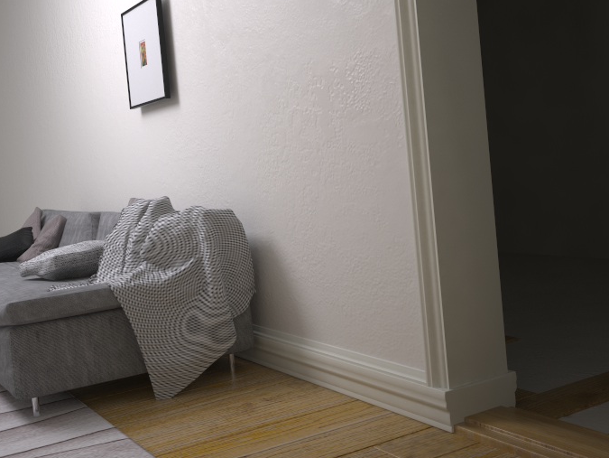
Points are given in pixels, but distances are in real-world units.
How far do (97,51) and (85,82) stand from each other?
15.5 inches

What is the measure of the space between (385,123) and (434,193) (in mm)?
334

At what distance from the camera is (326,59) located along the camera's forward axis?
3064 mm

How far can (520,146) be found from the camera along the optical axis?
265 inches

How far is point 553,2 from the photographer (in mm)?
6243

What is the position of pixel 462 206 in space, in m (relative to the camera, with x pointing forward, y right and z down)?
(2.71, 0.53, -0.08)

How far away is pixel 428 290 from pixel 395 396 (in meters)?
0.46

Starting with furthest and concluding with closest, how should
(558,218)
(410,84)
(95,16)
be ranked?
1. (558,218)
2. (95,16)
3. (410,84)

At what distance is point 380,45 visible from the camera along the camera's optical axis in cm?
277

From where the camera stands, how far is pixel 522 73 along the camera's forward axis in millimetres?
6600

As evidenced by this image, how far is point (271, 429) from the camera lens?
9.44ft

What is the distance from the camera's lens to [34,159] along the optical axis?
23.7 ft

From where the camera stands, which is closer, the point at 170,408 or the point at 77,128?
the point at 170,408

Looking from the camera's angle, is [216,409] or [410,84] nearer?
[410,84]

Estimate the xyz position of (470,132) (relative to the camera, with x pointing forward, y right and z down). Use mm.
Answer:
(2720, 563, -329)

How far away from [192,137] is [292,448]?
203cm

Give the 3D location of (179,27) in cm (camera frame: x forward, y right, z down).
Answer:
(418, -66, -107)

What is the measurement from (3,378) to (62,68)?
136 inches

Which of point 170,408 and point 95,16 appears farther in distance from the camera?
point 95,16

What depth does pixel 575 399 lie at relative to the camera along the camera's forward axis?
9.59 feet

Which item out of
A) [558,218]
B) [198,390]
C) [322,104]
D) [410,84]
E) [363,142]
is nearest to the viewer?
[410,84]

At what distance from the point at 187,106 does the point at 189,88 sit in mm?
96

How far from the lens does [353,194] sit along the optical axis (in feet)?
9.92
